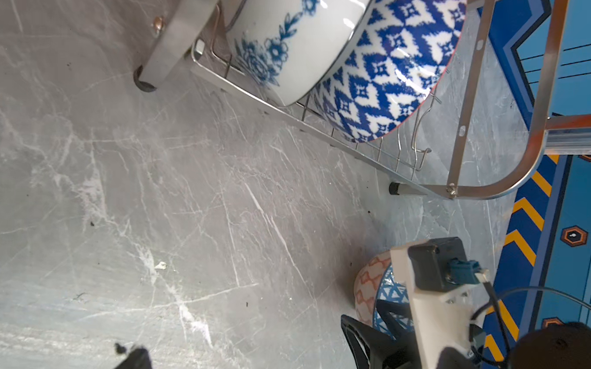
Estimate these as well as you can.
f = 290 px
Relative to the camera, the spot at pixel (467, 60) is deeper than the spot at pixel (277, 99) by 33 cm.
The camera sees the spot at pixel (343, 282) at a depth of 35 cm.
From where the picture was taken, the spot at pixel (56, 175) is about 18 cm away.
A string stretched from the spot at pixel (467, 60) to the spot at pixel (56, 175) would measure 57 cm.
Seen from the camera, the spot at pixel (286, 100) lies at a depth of 16 cm.
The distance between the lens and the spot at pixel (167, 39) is 14 cm.
